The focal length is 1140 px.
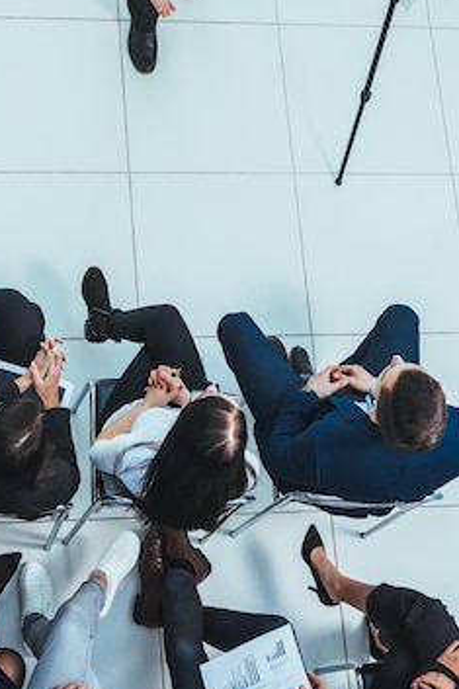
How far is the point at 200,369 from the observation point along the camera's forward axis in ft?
11.5

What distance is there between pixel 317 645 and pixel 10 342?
1422 mm

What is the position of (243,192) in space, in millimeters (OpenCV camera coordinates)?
(50, -557, 4162)

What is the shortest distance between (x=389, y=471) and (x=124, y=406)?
2.57 ft

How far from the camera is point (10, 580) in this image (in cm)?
361

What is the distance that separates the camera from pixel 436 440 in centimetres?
305

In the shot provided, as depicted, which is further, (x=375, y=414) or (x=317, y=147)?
(x=317, y=147)

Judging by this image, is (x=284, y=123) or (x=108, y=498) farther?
(x=284, y=123)

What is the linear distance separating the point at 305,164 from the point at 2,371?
1.52 meters

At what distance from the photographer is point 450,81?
4.49 meters

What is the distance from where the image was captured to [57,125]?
4.06 meters

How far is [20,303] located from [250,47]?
4.98ft

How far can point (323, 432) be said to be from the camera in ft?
10.4

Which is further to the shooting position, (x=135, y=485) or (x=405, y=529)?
(x=405, y=529)

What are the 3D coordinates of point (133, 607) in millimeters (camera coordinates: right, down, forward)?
(-306, 836, 3686)

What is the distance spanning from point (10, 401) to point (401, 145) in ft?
6.91

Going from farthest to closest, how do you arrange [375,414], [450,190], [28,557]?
[450,190] → [28,557] → [375,414]

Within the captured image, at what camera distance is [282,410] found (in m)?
3.35

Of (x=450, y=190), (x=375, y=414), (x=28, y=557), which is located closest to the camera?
(x=375, y=414)

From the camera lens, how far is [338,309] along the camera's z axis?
13.5ft

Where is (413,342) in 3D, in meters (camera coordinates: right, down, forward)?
(0.57, -0.01, 3.59)

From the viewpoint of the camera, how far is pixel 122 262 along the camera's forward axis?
13.1ft

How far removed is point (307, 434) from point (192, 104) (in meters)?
1.56
